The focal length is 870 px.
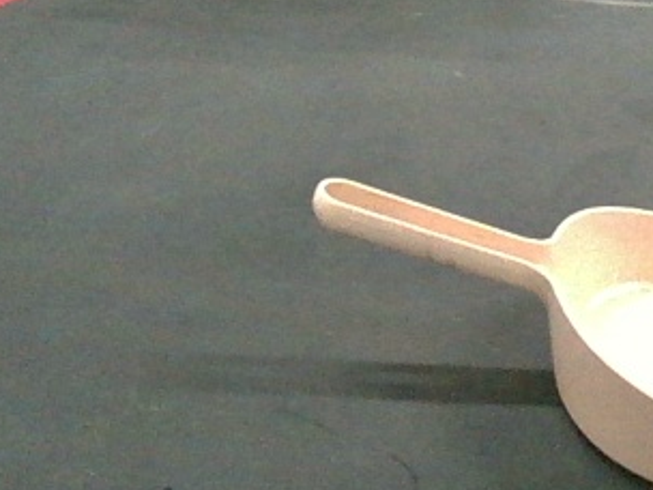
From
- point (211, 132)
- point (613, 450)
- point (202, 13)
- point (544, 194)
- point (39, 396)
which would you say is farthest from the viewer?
point (202, 13)

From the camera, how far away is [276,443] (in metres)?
0.442

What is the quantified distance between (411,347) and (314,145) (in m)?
0.392

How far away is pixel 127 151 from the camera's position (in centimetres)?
86.1

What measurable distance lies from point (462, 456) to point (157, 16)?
3.494 ft

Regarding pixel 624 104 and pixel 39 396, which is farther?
pixel 624 104

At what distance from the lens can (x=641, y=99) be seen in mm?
956

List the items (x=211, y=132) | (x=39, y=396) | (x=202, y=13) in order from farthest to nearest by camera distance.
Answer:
1. (x=202, y=13)
2. (x=211, y=132)
3. (x=39, y=396)

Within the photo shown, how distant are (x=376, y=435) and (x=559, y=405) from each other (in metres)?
0.099

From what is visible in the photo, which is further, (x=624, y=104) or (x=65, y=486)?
(x=624, y=104)

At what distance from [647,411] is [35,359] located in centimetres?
34.2

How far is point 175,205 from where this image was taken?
0.739 meters

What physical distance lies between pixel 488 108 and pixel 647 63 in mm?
291

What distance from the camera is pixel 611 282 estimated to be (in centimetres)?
54.1

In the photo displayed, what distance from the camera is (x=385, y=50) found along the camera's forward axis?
1182mm

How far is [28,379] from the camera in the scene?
503mm

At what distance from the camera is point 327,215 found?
1.485 feet

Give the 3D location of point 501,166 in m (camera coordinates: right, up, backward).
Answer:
(0.162, 0.073, -0.792)

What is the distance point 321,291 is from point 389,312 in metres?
0.055

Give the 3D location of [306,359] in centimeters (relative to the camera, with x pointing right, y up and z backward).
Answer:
(-1.1, -6.7, -51.0)

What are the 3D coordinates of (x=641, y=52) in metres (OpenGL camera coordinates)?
(0.426, 0.264, -1.142)

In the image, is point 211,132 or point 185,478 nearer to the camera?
point 185,478

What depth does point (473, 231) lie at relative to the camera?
45.7 centimetres
